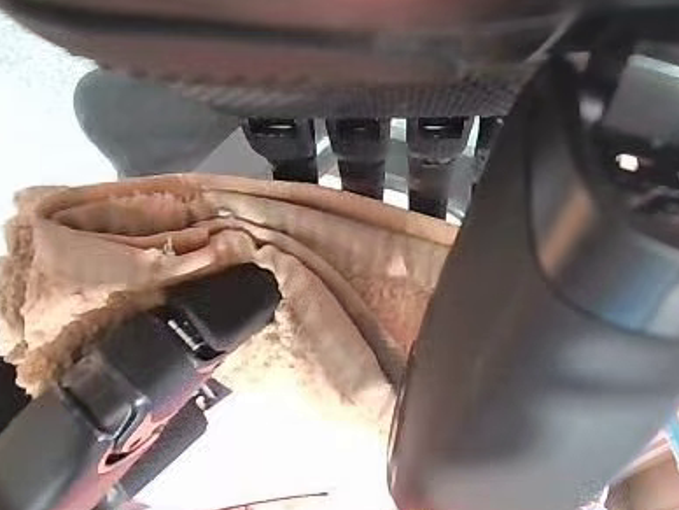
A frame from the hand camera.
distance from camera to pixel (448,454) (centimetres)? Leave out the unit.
8.2

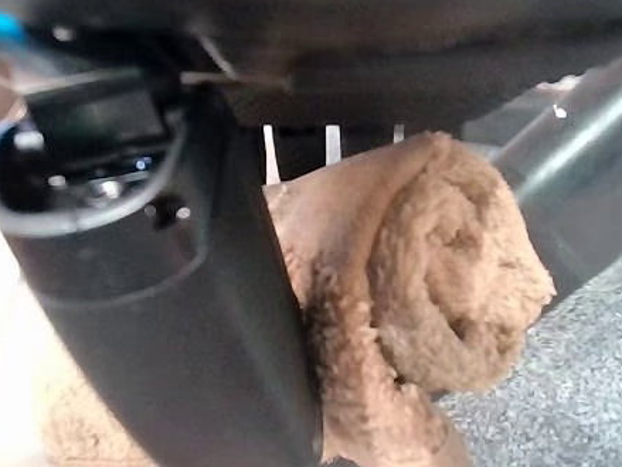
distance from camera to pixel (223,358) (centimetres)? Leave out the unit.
7.1

